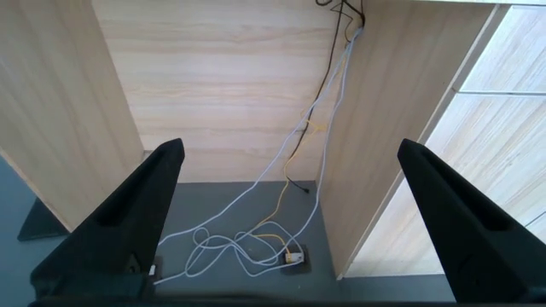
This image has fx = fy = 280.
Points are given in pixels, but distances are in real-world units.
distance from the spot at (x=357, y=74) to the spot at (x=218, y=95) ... 17.6 in
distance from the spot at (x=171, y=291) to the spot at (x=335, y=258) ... 23.5 in
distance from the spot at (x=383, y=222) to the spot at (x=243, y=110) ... 23.0 in
